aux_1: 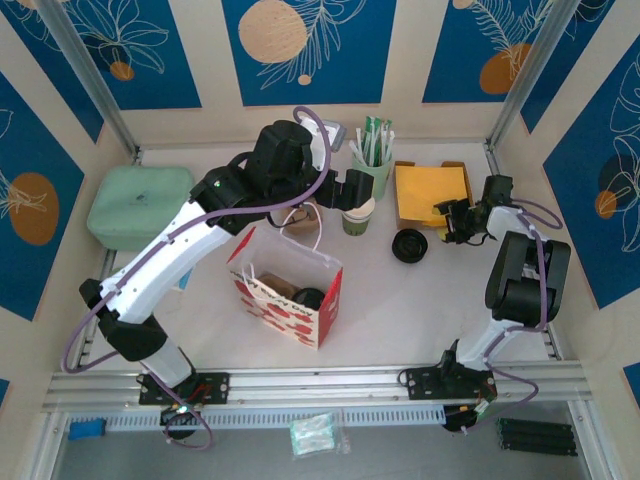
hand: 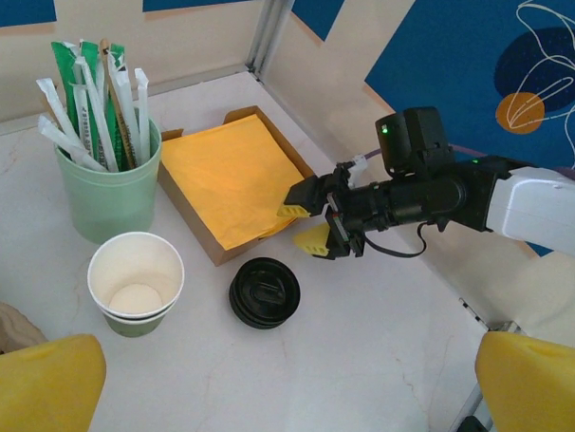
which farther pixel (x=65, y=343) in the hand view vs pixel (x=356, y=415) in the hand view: Pixel (x=356, y=415) in the hand view.
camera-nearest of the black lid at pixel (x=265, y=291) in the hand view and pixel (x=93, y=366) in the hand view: Pixel (x=93, y=366) in the hand view.
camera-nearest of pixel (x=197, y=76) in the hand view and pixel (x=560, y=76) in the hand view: Pixel (x=560, y=76) in the hand view.
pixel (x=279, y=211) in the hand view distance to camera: 491 millimetres.
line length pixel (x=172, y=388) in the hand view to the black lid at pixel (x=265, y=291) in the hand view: 158 millimetres.
